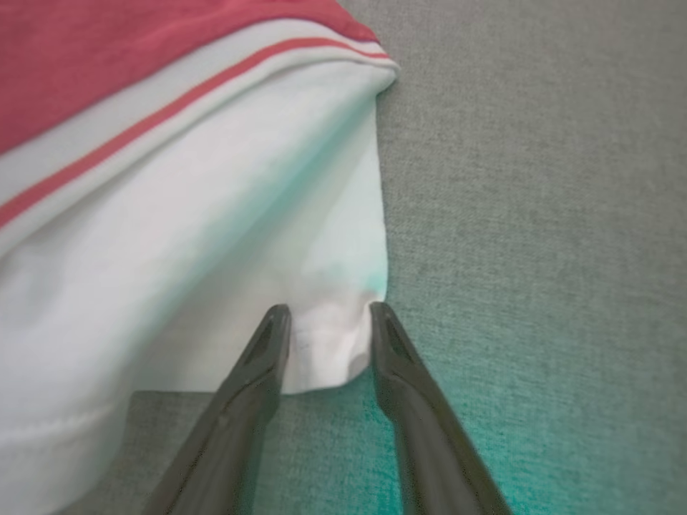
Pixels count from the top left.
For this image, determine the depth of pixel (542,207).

The camera is 12 cm from pixel (542,207).

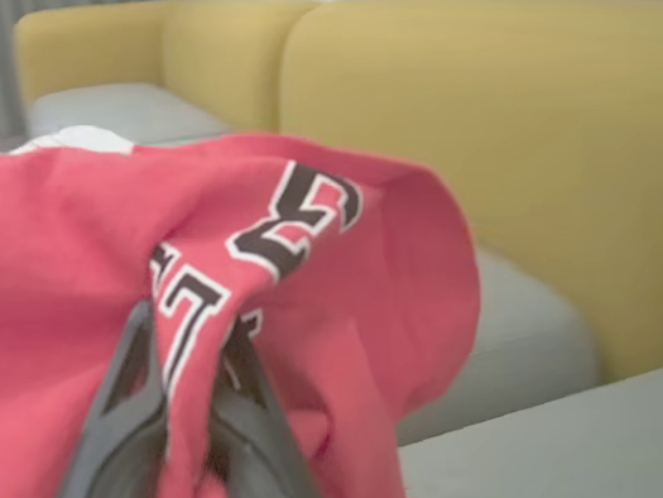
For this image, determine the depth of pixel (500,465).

The camera is 53 cm from pixel (500,465).

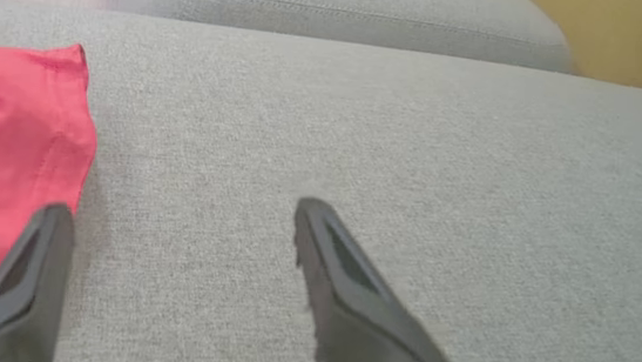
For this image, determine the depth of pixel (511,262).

The camera is 30 cm from pixel (511,262).

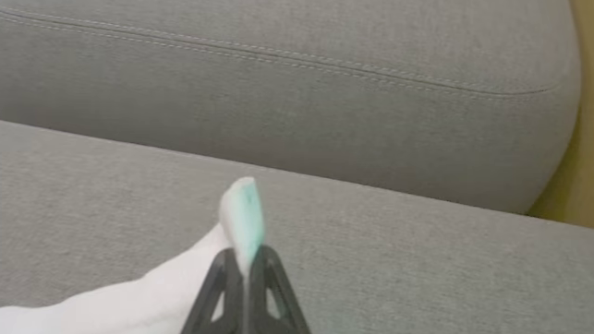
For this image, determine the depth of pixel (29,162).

The camera is 24 cm from pixel (29,162).

